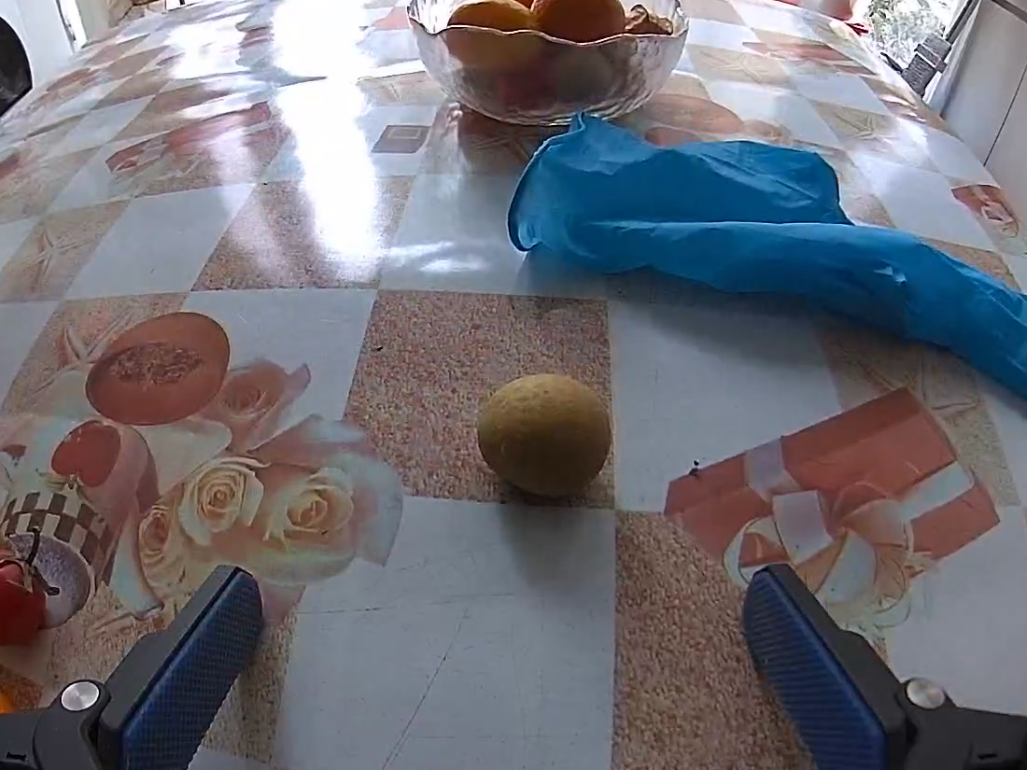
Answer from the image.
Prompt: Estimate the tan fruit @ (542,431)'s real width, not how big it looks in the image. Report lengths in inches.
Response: ~1.1 inches

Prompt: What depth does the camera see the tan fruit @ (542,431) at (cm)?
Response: ~11.2 centimetres

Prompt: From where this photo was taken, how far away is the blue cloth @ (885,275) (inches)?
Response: ~5.4 inches

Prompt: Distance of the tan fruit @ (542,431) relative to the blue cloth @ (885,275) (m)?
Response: ~0.117 metres

